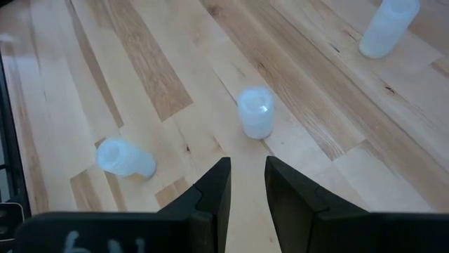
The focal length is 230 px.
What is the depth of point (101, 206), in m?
0.260
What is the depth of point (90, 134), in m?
0.298
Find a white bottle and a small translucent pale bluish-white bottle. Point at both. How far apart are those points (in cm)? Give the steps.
White bottle: at (396, 13), depth ≈ 21.3 cm
Small translucent pale bluish-white bottle: at (256, 102), depth ≈ 20.4 cm
Difference in the image plane ≈ 15.9 cm
Depth difference = 21.3 - 20.4 = 0.9 cm
Straight-line distance = √(difference in the image plane² + depth difference²) = √(15.9² + 0.9²) = 15.9 cm
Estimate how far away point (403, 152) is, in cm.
22.5
